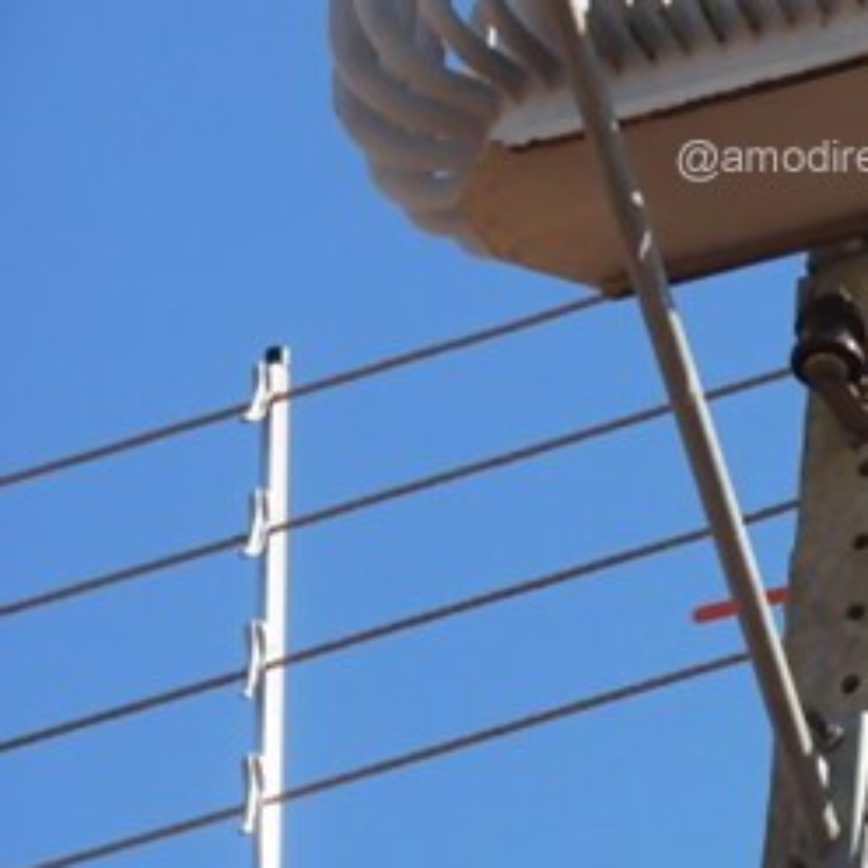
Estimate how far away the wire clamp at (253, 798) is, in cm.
861.0
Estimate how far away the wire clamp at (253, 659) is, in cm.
911.3
